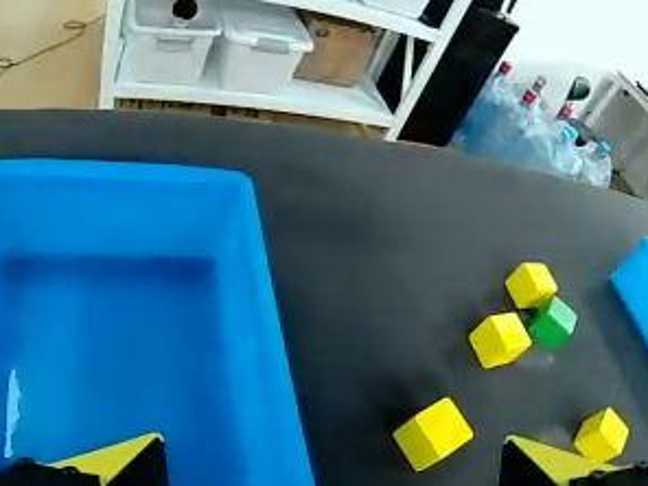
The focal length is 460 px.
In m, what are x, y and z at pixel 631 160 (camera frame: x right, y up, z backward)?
(2.124, 0.608, -2.656)

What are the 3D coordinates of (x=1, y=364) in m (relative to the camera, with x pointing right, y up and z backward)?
(-0.178, -0.063, -0.201)

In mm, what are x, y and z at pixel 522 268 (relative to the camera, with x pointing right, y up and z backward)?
(175, -20, -381)

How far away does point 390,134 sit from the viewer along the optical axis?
181.1 cm

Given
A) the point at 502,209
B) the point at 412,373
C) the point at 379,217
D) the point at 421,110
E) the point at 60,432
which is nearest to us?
the point at 60,432

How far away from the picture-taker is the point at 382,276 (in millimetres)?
347

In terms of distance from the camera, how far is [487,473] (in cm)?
26.1

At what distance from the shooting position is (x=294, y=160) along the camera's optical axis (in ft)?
1.329

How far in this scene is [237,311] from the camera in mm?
240

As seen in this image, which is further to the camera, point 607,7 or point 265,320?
point 607,7

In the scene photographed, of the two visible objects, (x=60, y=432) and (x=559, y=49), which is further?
(x=559, y=49)

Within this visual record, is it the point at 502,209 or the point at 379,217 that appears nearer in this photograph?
the point at 379,217

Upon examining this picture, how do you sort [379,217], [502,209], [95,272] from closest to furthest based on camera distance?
[95,272], [379,217], [502,209]

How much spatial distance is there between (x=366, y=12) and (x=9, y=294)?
1.408 metres

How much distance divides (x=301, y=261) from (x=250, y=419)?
140 mm

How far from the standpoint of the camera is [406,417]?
0.273m

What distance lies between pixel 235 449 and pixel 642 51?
3.248 metres

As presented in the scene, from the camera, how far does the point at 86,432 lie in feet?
0.654

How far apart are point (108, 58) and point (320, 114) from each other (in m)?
0.783

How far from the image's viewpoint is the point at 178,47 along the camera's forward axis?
1.309 m

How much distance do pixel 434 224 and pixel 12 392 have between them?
0.362 metres

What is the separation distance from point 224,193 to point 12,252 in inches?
5.68

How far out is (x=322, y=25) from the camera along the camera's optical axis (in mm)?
1527
